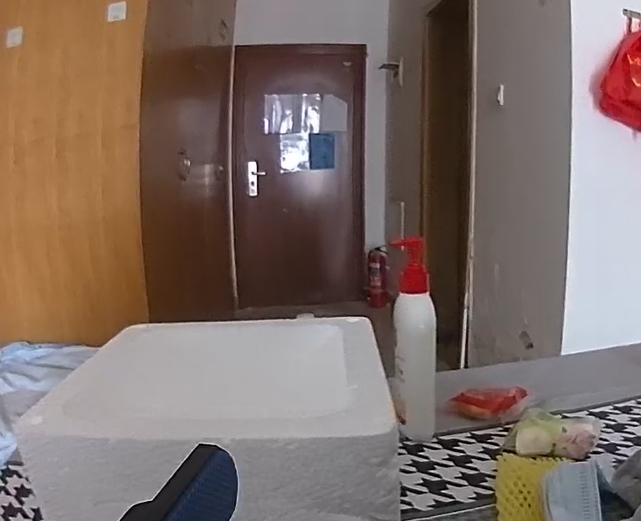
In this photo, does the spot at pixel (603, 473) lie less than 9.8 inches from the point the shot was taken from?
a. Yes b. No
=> b. No
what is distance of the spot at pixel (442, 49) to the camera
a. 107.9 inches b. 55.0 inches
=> a. 107.9 inches
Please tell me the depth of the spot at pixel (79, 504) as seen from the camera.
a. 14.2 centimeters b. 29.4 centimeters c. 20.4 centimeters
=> c. 20.4 centimeters
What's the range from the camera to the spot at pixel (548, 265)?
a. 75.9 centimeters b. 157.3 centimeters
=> b. 157.3 centimeters
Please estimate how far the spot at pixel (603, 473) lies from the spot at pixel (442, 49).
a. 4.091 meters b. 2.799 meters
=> b. 2.799 meters
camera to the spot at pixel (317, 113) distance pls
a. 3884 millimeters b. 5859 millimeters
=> a. 3884 millimeters
